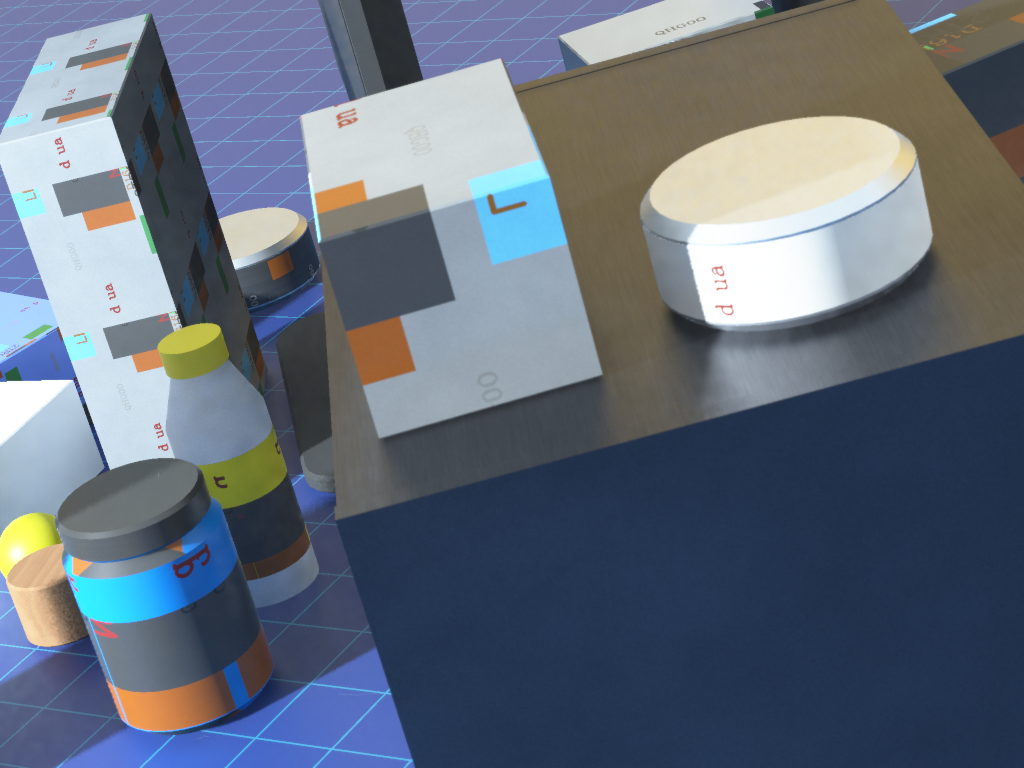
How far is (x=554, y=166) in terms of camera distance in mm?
975

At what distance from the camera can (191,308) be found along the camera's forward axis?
1.37 meters

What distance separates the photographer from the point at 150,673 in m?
1.18

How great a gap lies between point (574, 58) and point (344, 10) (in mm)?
268

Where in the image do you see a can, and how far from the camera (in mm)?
[787, 223], 791 mm

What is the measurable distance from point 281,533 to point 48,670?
0.418 ft

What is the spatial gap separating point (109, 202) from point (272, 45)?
790 millimetres

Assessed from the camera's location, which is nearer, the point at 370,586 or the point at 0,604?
the point at 370,586

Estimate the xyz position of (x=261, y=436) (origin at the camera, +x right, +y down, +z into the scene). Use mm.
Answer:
(-115, 24, 1257)

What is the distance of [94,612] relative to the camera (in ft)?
3.85

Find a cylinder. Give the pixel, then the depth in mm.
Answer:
(46, 599), 1287 mm

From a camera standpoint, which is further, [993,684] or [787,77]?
[787,77]

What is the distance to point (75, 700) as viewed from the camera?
1248mm

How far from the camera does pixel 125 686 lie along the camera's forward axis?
46.73 inches

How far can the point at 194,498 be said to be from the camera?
3.823ft

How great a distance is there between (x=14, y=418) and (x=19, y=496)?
0.04 m

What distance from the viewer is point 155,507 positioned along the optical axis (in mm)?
1161

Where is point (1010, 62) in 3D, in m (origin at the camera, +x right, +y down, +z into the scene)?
(0.195, -0.126, 1.073)

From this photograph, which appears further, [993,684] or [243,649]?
[243,649]
